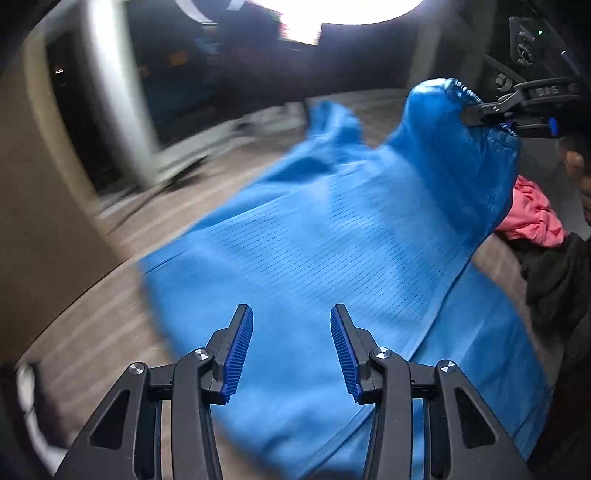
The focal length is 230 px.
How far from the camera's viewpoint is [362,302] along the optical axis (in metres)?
0.21

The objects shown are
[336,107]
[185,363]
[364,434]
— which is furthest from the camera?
[336,107]

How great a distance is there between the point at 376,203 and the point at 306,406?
233 mm

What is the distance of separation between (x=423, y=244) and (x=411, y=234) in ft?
0.06

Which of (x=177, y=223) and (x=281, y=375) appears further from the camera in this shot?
(x=177, y=223)

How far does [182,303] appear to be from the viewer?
197 millimetres

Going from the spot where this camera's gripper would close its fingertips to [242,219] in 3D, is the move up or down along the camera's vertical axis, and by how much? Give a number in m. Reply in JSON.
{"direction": "up", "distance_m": 0.070}

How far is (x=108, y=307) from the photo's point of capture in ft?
0.62

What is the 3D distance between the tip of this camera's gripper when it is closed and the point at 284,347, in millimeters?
74

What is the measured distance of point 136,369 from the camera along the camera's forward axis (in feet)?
0.20

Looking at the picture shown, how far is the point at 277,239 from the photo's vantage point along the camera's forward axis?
243 millimetres

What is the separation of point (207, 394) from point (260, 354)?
0.13m

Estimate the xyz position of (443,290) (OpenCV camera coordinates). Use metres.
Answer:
(0.166, 0.045, 0.210)

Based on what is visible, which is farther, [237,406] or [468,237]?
[468,237]

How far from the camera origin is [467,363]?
0.546 feet

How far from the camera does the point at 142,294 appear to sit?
20.3 centimetres

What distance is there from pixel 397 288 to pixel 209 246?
20.2cm

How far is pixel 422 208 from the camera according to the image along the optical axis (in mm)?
249

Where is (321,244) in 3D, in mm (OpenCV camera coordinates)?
(30, -7, 243)

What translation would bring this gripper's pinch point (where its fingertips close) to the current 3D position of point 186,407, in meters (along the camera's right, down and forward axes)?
(-0.031, 0.010, -0.082)

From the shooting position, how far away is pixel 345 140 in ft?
0.97

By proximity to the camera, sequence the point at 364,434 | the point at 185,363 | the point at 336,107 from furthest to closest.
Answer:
the point at 336,107 > the point at 364,434 > the point at 185,363

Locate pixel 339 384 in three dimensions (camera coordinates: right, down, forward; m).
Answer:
(0.039, 0.115, 0.168)

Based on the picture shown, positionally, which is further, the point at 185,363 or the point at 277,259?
the point at 277,259

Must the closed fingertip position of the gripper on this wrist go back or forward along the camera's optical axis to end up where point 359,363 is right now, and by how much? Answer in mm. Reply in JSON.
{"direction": "back", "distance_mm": 58}

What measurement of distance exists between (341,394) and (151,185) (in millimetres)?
371

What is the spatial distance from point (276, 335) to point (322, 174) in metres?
0.21
